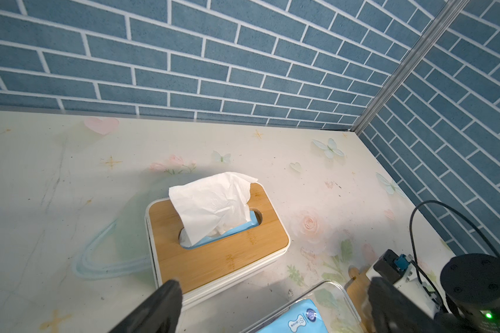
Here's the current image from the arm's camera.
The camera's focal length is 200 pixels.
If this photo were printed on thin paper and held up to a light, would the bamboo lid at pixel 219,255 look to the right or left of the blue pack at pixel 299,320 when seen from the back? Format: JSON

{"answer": "right"}

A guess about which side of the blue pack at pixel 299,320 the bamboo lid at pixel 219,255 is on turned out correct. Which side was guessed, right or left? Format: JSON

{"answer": "left"}

